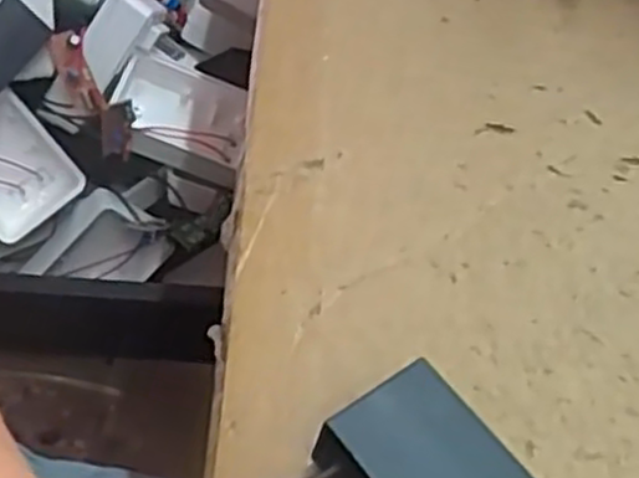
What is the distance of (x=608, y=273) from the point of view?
22.8 centimetres

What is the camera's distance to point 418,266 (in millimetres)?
225

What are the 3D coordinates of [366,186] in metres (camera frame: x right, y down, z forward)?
(0.013, -0.014, 0.239)

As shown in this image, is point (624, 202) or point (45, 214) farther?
point (45, 214)

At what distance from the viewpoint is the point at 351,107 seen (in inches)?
10.01

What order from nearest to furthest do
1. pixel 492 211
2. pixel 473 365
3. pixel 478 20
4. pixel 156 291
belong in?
pixel 473 365 < pixel 492 211 < pixel 478 20 < pixel 156 291

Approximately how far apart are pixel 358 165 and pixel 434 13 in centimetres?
6.8

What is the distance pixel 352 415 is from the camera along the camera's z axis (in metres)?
0.18

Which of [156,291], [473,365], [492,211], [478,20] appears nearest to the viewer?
[473,365]

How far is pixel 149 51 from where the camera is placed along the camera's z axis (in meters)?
0.51

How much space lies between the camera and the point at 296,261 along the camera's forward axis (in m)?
0.22

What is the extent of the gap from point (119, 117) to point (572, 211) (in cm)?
28.5

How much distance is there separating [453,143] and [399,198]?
0.97 inches

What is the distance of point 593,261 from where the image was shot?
23.0 cm

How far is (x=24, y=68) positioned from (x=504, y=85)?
0.966ft

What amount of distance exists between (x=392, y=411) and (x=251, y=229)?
6.8 centimetres

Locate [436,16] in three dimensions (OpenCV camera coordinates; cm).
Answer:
(3.7, -7.1, 28.0)

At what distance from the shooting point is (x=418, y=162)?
0.802ft

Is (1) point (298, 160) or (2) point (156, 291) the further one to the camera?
(2) point (156, 291)

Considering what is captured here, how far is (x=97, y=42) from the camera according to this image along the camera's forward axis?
1.636ft

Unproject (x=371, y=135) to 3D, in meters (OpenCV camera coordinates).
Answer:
(0.015, -0.029, 0.248)

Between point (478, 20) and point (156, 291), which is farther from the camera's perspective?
point (156, 291)
